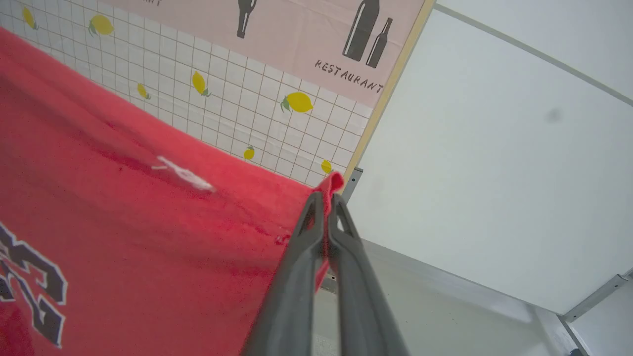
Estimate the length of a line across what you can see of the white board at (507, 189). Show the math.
Physical size ≈ 80.4 cm
Endpoints: (467, 278), (561, 70)
Apparent size = √((561 − 467)² + (278 − 70)²) = 228 px
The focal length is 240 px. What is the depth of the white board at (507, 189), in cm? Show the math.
Depth = focal length × physical size / apparent size = 240 × 80.4 / 228 = 84.6 cm
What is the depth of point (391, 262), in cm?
107.1
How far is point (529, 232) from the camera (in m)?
0.869
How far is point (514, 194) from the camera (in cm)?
82.2
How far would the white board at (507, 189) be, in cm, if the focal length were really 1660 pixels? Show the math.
Depth = focal length × physical size / apparent size = 1660 × 80.4 / 228 = 585.4 cm
